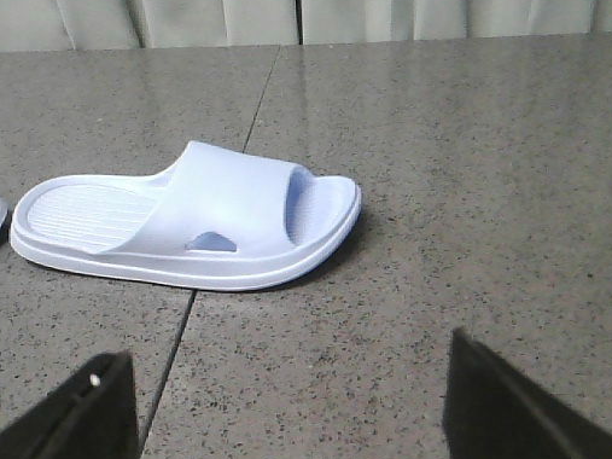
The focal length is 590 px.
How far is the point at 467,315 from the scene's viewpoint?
34.2cm

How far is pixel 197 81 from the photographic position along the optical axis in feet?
2.087

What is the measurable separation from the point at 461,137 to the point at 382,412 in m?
0.288

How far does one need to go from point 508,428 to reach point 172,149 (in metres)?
0.464

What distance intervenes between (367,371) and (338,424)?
36 millimetres

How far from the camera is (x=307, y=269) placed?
36.0 centimetres

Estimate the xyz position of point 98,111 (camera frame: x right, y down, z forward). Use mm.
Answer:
(-208, -118, 588)

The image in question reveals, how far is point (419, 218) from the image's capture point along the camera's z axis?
16.52 inches

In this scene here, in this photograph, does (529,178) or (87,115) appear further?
(87,115)

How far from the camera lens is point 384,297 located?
35.7 centimetres

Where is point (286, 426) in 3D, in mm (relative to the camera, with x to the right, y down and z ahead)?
(-9, 95, 288)

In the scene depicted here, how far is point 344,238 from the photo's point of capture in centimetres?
37.2

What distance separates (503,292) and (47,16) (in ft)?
2.078

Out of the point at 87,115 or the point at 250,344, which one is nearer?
the point at 250,344

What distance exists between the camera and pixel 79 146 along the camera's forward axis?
0.531 metres

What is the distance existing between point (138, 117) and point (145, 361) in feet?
1.038

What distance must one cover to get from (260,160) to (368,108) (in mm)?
197

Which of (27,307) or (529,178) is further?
(529,178)

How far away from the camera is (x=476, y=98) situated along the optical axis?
567mm

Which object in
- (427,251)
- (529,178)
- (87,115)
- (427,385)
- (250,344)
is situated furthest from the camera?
(87,115)

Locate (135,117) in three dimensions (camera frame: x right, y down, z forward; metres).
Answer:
(-0.166, -0.109, 0.573)

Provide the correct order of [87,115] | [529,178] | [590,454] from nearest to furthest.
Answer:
[590,454] → [529,178] → [87,115]

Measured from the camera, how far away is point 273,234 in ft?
1.180
